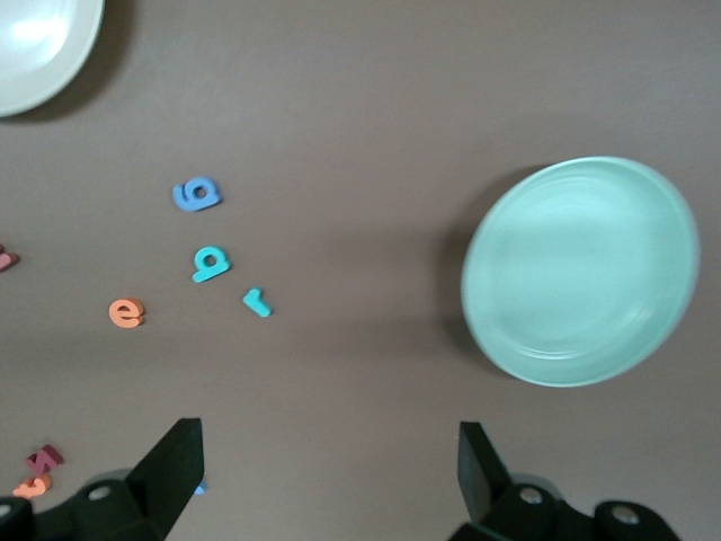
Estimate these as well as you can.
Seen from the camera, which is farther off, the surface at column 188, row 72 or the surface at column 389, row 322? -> surface at column 389, row 322
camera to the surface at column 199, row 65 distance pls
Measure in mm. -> 332
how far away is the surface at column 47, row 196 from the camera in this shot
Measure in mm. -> 348
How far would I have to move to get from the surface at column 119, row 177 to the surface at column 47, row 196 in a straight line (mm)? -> 61
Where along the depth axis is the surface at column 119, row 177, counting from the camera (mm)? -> 348
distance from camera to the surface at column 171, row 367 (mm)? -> 393
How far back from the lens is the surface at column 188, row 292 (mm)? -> 375
